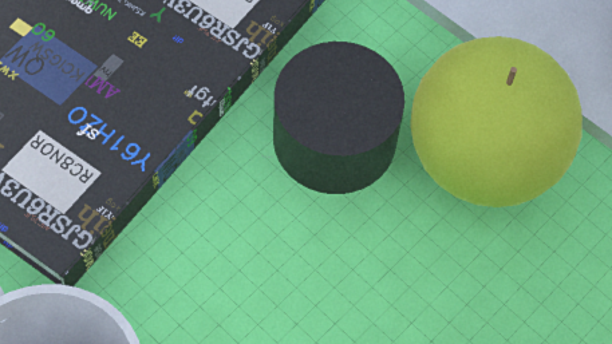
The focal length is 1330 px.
Of the two, point (78, 343) and point (259, 46), which is closest to the camera?
Answer:
Point (78, 343)
Determine the distance from point (480, 26) to the book at (86, 42). In millimeters, please.
Answer:
Approx. 172 millimetres
Please report the distance between the lens and the cylinder at (336, 117). In millimeters, please.
Answer:
Approx. 535 millimetres
More than 1000 millimetres between the camera and point (125, 28)? Reply YES or NO.
Answer:
NO
From this vantage point, how far off is point (480, 26) (millimeters)?
Answer:
Approx. 588 millimetres
The book at (86, 42) is how far from the camera (millimeters)?
Answer:
Approx. 568 millimetres
The cylinder at (336, 117) and point (259, 46): distance (millimeters)?
Answer:
Approx. 58 millimetres
what is distance of point (332, 178) to the camera
In millimeters, please.
Answer:
Approx. 546 millimetres
